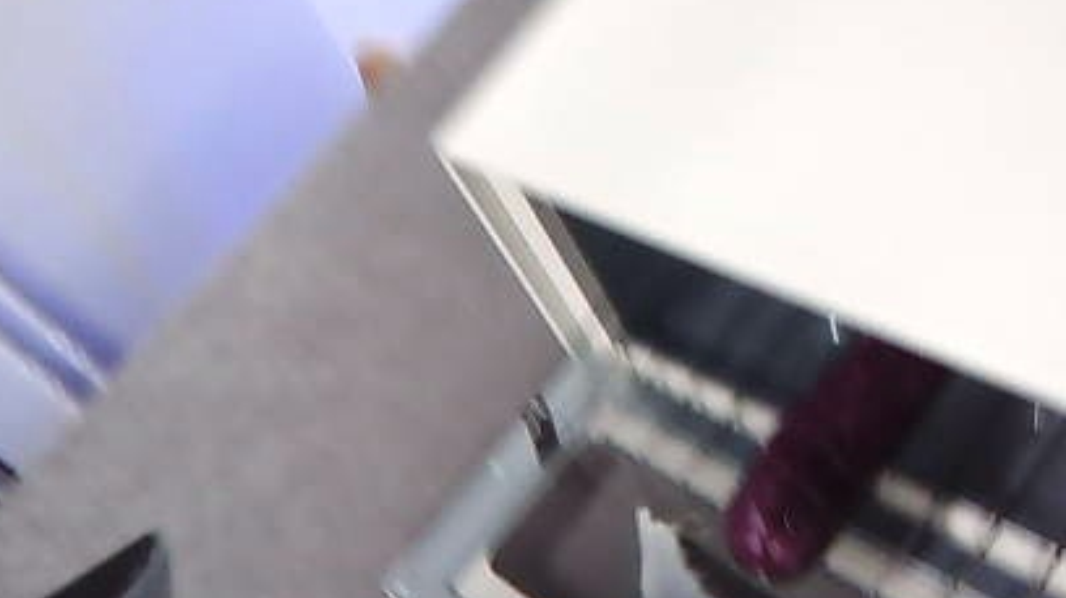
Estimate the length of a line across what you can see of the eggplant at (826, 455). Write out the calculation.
Physical size: about 4.0 cm
Edges: (780, 424), (870, 486)
Size in pixels = sqrt((870 - 780)^2 + (486 - 424)^2) = 109 px
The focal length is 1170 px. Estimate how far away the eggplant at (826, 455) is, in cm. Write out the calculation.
Distance = focal length * physical size / size in pixels = 1170 * 4.0 / 109 = 42.9 cm
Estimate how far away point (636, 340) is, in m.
0.57
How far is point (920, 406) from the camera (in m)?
0.46
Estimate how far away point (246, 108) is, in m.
1.47
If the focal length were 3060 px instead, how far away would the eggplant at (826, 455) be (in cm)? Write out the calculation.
Distance = focal length * physical size / size in pixels = 3060 * 4.0 / 109 = 112.3 cm
